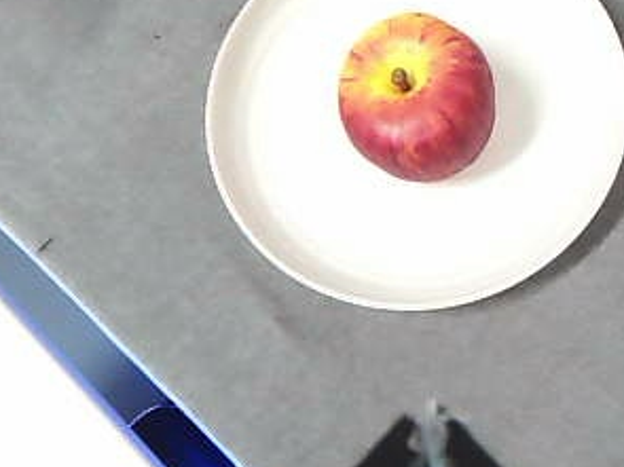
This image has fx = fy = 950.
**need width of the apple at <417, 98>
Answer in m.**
0.068 metres

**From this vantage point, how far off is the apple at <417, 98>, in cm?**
40.7 centimetres

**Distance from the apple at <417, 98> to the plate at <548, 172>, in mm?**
79 millimetres

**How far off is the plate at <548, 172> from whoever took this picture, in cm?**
44.8 centimetres

